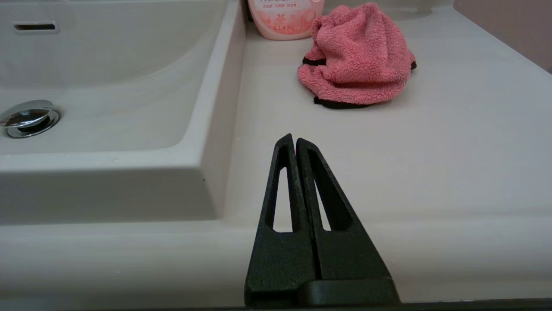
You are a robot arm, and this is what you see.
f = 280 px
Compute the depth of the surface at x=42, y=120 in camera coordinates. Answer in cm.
38.1

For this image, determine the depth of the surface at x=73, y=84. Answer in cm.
43.0

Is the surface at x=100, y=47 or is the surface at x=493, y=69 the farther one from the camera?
surface at x=100, y=47

